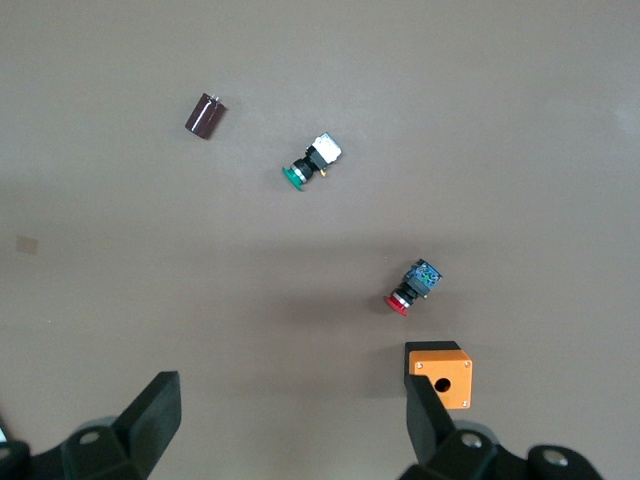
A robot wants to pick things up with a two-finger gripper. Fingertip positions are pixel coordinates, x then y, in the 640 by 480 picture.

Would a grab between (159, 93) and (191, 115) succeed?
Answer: No

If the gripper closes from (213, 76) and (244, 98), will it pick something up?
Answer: No

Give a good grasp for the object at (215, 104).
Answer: [[190, 106], [223, 128]]

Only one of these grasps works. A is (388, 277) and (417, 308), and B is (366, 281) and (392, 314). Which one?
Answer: A

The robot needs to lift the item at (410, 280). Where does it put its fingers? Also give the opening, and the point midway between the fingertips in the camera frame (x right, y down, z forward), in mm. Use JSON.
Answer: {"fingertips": [[393, 311], [433, 262]], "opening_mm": 90, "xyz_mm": [129, 65, 550]}

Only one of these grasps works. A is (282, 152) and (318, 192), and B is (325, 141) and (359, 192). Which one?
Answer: A

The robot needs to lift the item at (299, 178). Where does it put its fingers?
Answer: [[299, 146], [329, 181]]

